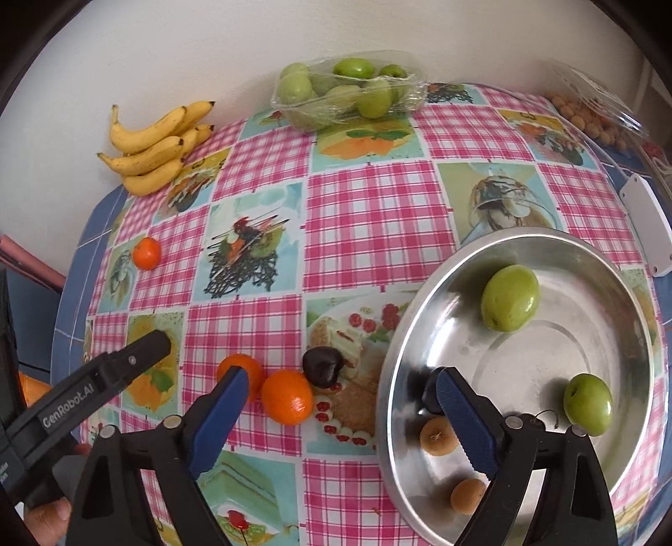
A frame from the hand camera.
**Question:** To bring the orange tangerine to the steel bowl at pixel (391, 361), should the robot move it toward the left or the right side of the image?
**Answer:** right

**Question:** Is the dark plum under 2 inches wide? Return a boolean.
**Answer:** true

